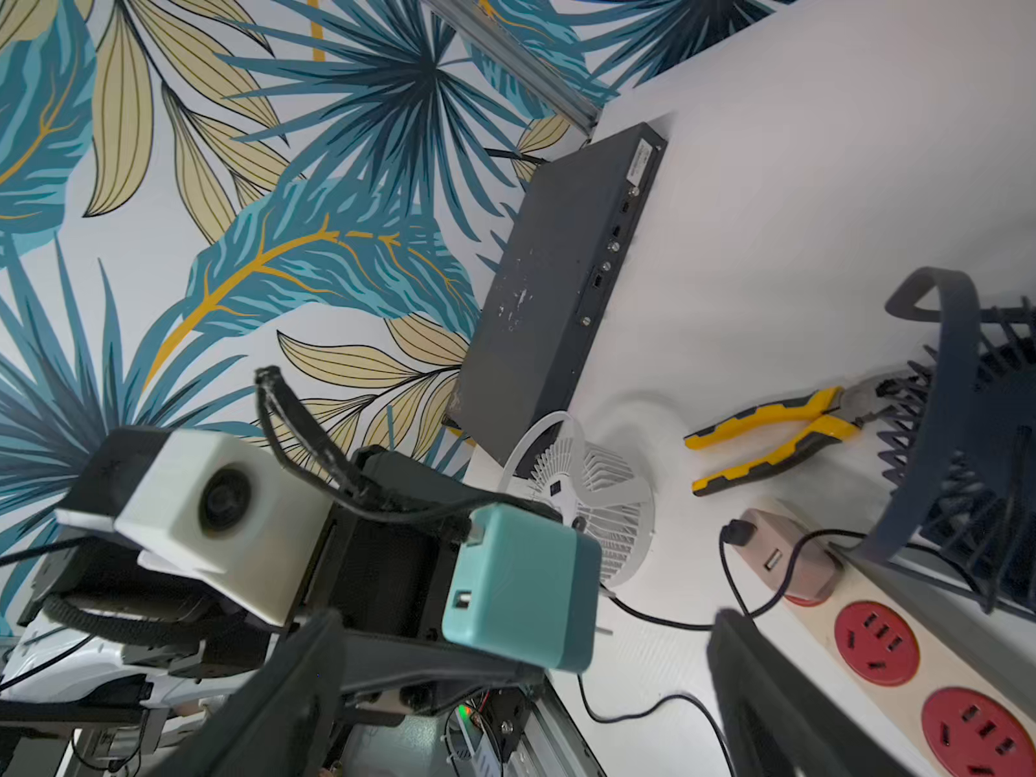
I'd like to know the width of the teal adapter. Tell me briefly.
Roughly 1.9in.
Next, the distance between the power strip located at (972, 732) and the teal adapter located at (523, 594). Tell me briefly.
Approximately 8.9in.
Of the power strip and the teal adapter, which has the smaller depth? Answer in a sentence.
That's the teal adapter.
